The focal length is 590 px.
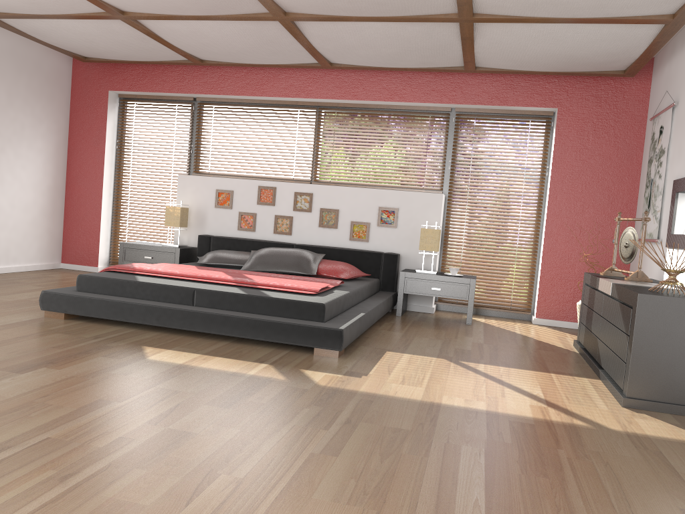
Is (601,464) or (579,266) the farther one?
(579,266)

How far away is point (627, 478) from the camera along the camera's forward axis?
219 centimetres

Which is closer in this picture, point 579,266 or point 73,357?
point 73,357

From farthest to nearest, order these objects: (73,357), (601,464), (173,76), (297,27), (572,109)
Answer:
1. (173,76)
2. (572,109)
3. (297,27)
4. (73,357)
5. (601,464)

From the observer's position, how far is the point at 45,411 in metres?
2.36

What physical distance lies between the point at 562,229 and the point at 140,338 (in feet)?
13.2

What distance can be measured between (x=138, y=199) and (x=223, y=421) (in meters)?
5.20

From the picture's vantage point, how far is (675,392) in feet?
10.1

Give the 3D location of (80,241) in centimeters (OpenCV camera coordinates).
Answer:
(-308, -18, 697)

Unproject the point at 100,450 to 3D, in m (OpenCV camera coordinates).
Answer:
(-0.83, 0.66, 2.03)

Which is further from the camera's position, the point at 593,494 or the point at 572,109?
the point at 572,109

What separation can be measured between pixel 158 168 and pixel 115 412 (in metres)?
4.95

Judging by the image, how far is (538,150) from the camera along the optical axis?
592 centimetres

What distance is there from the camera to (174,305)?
3990mm

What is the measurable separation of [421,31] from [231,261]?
264cm

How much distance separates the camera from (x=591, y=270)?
224 inches

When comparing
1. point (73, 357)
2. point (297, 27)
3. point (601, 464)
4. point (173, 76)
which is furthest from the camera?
point (173, 76)

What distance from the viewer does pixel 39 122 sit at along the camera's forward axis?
21.3 ft

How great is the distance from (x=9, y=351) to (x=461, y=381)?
248cm

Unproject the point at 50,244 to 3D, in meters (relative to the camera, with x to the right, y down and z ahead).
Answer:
(-3.37, -0.14, 6.84)

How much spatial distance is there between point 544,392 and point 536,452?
994mm

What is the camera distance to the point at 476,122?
19.8ft

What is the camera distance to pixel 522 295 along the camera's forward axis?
19.8 feet
